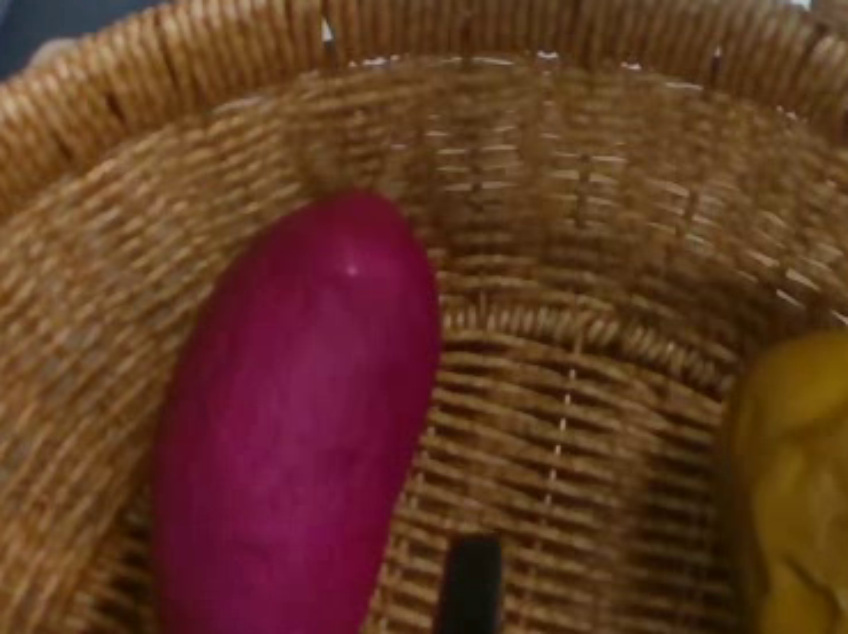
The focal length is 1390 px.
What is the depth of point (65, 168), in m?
0.252
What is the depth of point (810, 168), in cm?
25.5
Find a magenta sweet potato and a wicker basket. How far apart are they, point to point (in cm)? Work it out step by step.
Magenta sweet potato: pixel (288, 430), depth ≈ 23.8 cm
Wicker basket: pixel (598, 26), depth ≈ 24.8 cm
Gap across the image ≈ 8.9 cm
Depth gap = 24.8 − 23.8 = 1.0 cm
Straight-line distance = √(gap across the image² + depth gap²) = √(8.9² + 1.0²) = 9.0 cm
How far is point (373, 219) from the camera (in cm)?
26.3
